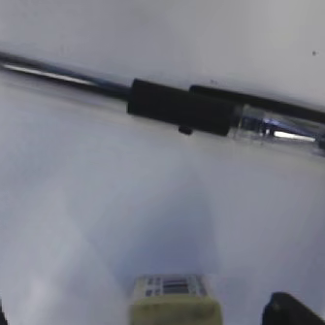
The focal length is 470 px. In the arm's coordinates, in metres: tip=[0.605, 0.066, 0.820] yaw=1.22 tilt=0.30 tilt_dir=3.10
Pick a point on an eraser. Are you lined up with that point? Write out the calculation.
Eraser: at (178, 312)
Where the gripper would land: (131, 309)
Error right in the picture ≈ 0.012 m
Error up in the picture ≈ 0.001 m
Picture right, in the arm's axes = (cos(yaw), sin(yaw)) = (cos(1.22), sin(1.22)) = (0.344, 0.939)
Picture up, in the arm's axes = (-sin(yaw), cos(yaw)) = (-0.939, 0.344)
Move = error right × picture right + error up × picture up = 0.012 × (0.344, 0.939) + 0.001 × (-0.939, 0.344) = (0.003, 0.012) m
Goal = tip + move = (0.605, 0.066) + (0.003, 0.012) = (0.608, 0.078) m
Distance to move = √(0.003² + 0.012²) = 0.012 m
Lined up (within 0.02 m)? 0.012 < 0.02, so yes
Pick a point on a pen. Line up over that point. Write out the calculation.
Pen: at (115, 88)
Where the gripper would land: (131, 309)
Error right in the picture ≈ -0.006 m
Error up in the picture ≈ 0.058 m
Picture right, in the arm's axes = (cos(yaw), sin(yaw)) = (cos(1.22), sin(1.22)) = (0.344, 0.939)
Picture up, in the arm's axes = (-sin(yaw), cos(yaw)) = (-0.939, 0.344)
Move = error right × picture right + error up × picture up = -0.006 × (0.344, 0.939) + 0.058 × (-0.939, 0.344) = (-0.057, 0.014) m
Goal = tip + move = (0.605, 0.066) + (-0.057, 0.014) = (0.548, 0.080) m
Distance to move = √((-0.057)² + 0.014²) = 0.059 m
Already lined up (within 0.02 m)? 0.059 ≥ 0.02, so no
